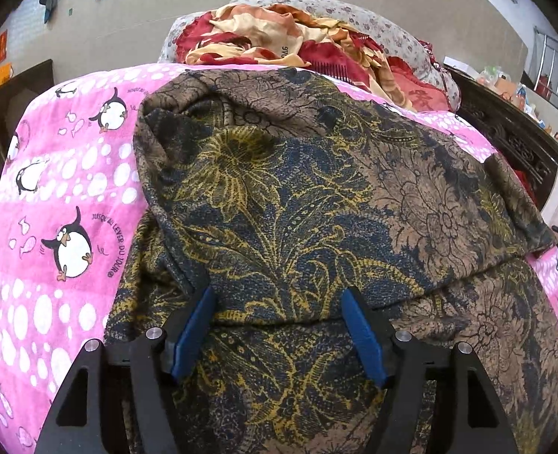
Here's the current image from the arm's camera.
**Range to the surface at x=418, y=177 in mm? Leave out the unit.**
185

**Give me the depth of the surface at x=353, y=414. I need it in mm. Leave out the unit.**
75

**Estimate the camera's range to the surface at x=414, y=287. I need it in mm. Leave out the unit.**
120

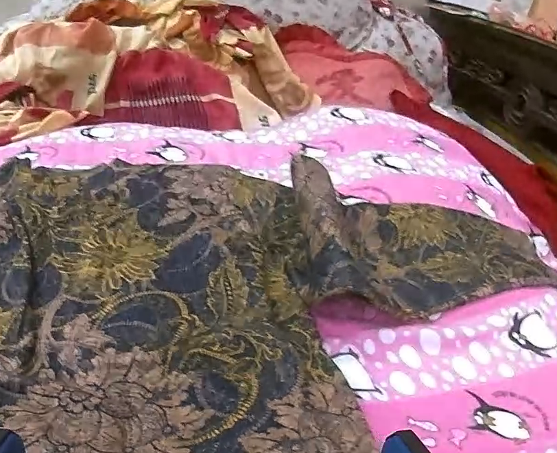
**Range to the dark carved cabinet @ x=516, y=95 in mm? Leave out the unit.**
1076

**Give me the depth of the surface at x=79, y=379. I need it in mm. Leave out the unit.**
269

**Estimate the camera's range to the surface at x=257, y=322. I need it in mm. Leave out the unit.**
325

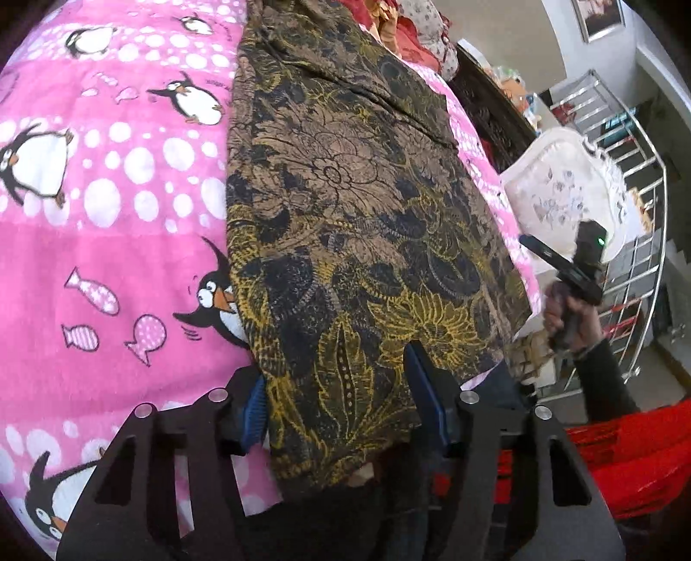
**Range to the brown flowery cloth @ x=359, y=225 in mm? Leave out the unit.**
178

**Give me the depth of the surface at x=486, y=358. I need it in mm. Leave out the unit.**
194

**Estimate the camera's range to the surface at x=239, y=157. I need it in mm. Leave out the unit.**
126

